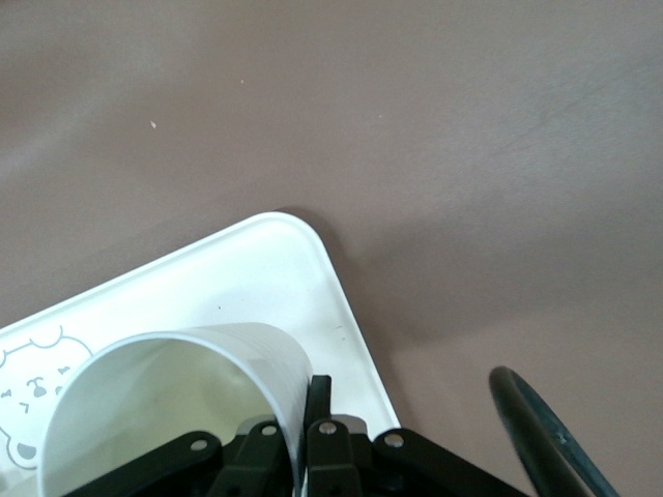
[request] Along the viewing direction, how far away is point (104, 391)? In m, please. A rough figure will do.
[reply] 0.12m.
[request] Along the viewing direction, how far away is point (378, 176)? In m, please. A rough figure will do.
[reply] 0.25m.
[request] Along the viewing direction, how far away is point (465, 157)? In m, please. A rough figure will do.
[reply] 0.24m.
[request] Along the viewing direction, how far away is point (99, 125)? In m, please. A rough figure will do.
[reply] 0.26m.
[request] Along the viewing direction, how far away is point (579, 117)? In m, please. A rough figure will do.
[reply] 0.23m.
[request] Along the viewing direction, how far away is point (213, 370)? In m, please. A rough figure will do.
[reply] 0.17m.
